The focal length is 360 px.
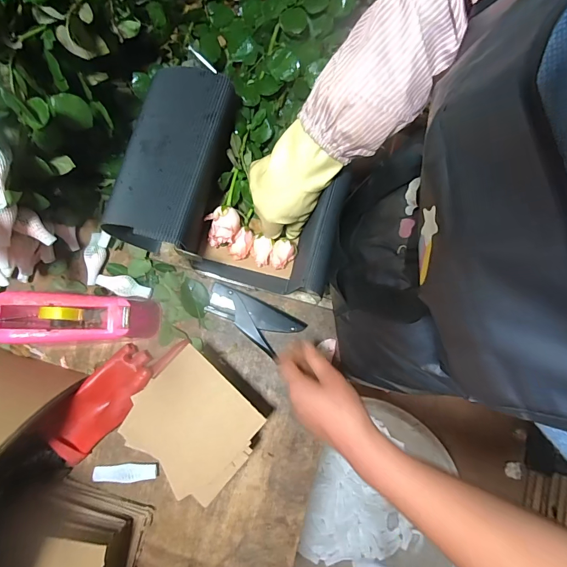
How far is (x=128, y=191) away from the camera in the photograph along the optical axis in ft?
1.28

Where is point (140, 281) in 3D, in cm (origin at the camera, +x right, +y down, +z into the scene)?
(-23.0, -0.4, 54.8)

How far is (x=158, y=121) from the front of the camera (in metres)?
0.40

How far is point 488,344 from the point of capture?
0.21 metres

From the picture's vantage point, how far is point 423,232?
244 mm

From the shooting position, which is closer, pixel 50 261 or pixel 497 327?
pixel 497 327

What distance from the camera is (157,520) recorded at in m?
0.52

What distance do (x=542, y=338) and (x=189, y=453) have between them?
0.41 m

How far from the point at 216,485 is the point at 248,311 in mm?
234

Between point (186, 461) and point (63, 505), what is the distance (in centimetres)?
17.8

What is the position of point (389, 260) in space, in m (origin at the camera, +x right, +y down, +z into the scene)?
(0.099, -0.024, 0.358)

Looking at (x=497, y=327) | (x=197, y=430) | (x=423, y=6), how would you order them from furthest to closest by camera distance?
1. (x=197, y=430)
2. (x=423, y=6)
3. (x=497, y=327)

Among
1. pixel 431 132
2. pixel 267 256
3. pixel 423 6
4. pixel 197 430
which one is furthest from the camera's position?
pixel 267 256

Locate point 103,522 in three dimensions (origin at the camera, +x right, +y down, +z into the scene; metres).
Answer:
(-0.233, 0.305, 0.454)

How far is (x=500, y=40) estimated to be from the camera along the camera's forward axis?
20.3 cm

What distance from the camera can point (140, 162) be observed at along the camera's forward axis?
15.52 inches

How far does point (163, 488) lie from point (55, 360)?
252 mm

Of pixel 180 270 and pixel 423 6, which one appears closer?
pixel 423 6

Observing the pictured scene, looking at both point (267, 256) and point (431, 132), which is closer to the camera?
point (431, 132)

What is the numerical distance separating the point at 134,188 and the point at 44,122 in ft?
0.35

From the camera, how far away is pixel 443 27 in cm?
32.4

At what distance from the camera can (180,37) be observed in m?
0.58
